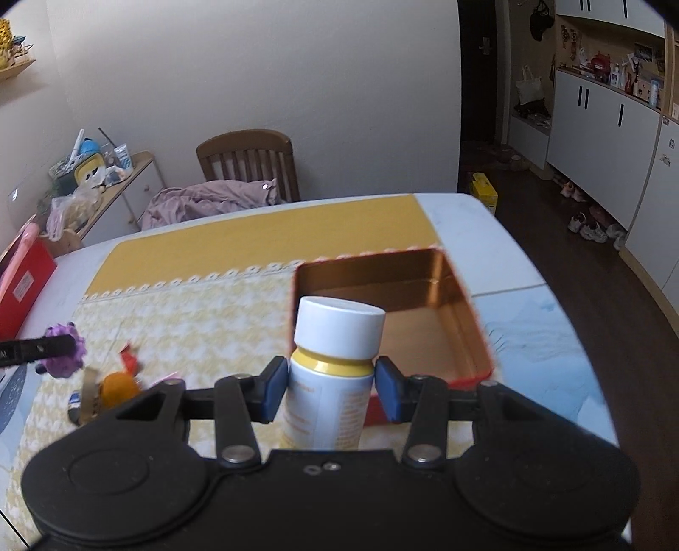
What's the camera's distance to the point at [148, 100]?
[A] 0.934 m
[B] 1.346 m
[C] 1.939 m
A
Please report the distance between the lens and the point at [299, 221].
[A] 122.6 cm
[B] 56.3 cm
B
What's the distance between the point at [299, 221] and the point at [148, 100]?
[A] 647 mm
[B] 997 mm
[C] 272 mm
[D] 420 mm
B
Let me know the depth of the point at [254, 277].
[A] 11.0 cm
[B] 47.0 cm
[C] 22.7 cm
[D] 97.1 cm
B
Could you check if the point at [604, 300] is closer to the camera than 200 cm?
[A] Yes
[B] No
A
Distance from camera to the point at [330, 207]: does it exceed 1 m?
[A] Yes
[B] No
B
